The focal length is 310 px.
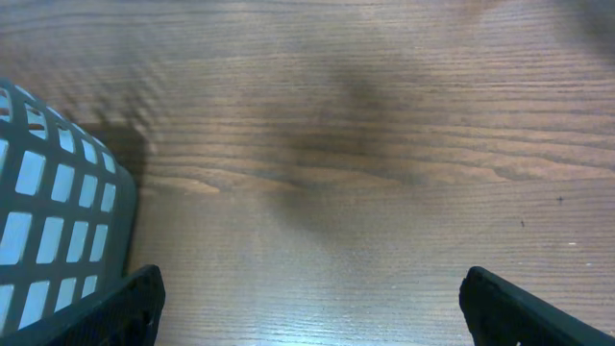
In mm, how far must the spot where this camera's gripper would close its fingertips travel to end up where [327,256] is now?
168

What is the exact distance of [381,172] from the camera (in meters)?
0.273

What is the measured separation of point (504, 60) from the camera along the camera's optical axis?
29.0 centimetres

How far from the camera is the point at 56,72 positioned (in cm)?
33.0

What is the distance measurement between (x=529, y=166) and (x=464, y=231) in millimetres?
81

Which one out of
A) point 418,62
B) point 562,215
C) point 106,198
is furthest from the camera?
point 418,62

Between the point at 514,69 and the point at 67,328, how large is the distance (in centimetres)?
35.1

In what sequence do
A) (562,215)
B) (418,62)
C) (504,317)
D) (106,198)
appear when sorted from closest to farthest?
(504,317) → (106,198) → (562,215) → (418,62)

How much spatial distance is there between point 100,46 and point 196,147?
0.169 m

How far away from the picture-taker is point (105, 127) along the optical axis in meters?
0.308

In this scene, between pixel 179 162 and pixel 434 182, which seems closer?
pixel 434 182

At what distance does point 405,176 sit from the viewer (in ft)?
0.886

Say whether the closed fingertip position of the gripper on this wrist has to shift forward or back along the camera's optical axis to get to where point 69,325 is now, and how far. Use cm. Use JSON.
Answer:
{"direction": "back", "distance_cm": 3.4}

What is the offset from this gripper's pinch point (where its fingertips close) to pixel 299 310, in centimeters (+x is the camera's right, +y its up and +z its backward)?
(-0.8, -7.7, -15.5)

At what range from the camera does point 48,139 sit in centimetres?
17.8

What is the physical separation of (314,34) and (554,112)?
233 mm

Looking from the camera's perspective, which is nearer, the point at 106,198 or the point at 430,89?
the point at 106,198

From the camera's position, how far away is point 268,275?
0.259 meters

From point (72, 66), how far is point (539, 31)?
1.556 ft

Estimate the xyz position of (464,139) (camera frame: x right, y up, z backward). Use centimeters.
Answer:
(13.6, 3.0, -27.4)

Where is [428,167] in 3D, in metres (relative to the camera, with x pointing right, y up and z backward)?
(0.102, 0.005, -0.270)

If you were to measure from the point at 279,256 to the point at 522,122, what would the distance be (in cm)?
24.2

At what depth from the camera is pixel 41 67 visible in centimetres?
33.3

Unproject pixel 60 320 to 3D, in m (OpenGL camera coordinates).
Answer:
(-0.050, -0.029, -0.061)

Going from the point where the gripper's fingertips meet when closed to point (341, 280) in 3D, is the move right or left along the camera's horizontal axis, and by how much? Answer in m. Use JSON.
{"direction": "right", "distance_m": 0.027}

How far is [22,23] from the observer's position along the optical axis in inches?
13.81

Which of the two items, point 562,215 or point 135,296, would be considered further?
point 562,215
